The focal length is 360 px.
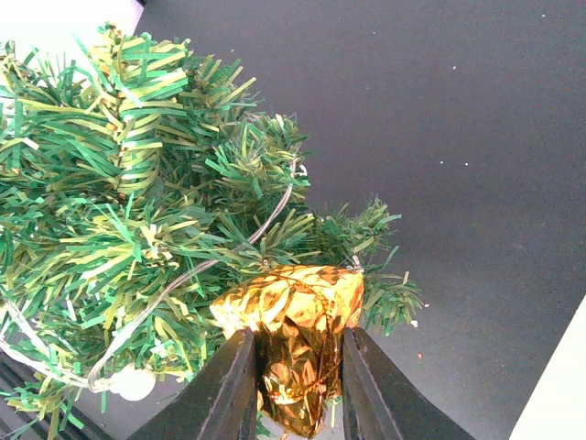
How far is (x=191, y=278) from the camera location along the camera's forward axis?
119 mm

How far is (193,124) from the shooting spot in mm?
161

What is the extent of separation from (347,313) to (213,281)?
5.4cm

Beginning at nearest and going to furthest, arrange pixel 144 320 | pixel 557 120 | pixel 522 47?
pixel 144 320, pixel 557 120, pixel 522 47

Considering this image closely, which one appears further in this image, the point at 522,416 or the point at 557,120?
the point at 557,120

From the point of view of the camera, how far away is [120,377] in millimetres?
139

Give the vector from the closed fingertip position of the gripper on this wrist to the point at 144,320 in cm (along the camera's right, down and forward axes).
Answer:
(-4.8, -0.2, 1.6)

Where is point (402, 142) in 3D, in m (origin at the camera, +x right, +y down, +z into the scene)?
(0.110, -0.076, 0.347)

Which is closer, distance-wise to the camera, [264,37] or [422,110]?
[422,110]

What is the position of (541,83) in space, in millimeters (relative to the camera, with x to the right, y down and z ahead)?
(215, -117, 302)

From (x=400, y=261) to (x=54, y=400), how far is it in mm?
262

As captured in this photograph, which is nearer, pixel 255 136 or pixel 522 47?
pixel 255 136

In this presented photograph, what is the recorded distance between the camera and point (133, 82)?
4.75 inches

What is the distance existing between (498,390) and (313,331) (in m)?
0.243

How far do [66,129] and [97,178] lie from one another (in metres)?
0.021

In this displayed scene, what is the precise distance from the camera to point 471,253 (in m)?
0.290

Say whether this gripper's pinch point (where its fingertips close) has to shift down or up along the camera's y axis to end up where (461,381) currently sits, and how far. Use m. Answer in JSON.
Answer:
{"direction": "down", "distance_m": 0.088}

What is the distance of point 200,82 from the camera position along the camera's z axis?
15.6 centimetres

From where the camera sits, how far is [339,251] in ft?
0.515

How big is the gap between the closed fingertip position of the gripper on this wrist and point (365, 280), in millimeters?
79

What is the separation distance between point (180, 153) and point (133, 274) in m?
0.075

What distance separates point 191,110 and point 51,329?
0.108 meters

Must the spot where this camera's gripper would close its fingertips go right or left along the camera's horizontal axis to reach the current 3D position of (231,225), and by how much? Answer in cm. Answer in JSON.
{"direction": "left", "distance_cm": 2.3}

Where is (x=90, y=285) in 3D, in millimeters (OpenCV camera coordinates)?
(-63, 20, 113)

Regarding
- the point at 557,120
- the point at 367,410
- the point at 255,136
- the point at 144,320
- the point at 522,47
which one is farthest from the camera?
the point at 522,47

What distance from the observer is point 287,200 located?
0.486 ft

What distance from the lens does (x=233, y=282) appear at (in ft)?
0.428
